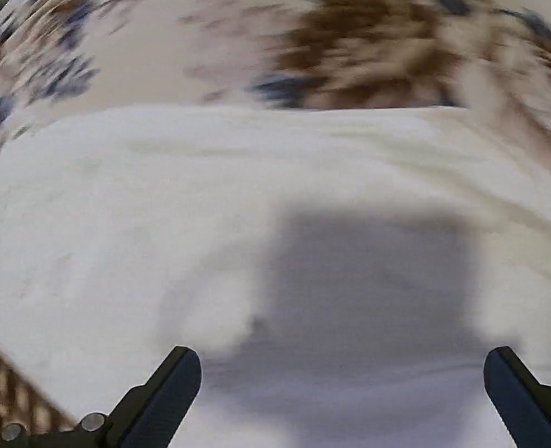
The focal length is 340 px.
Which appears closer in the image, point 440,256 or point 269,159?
point 440,256

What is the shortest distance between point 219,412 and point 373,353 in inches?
3.39

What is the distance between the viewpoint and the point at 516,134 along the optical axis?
0.582 feet

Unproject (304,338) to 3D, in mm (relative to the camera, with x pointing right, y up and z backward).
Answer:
(13, -57, -164)

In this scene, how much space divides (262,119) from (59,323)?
0.185 metres

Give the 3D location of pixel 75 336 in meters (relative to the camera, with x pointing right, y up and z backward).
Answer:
(-0.130, -0.066, -0.181)

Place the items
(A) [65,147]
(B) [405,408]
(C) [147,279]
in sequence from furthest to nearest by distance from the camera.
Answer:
(A) [65,147] > (C) [147,279] > (B) [405,408]

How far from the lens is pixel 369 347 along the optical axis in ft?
0.517

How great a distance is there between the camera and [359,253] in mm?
175

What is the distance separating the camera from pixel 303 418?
15.0 cm

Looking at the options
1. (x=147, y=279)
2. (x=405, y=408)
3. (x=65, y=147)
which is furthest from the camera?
(x=65, y=147)

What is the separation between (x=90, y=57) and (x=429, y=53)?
0.301 m

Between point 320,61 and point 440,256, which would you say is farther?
point 320,61

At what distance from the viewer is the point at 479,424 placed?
13.3 cm

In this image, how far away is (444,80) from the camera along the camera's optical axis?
0.199 metres

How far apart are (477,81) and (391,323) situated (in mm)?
176

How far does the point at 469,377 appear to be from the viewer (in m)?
0.143

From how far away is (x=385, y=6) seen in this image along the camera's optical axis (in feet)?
0.745

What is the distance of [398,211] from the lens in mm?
178

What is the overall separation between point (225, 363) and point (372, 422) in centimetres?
8.0

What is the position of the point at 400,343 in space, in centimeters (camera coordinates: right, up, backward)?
(6.1, -6.0, -15.6)

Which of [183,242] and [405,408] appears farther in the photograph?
[183,242]

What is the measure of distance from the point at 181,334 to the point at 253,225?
70mm
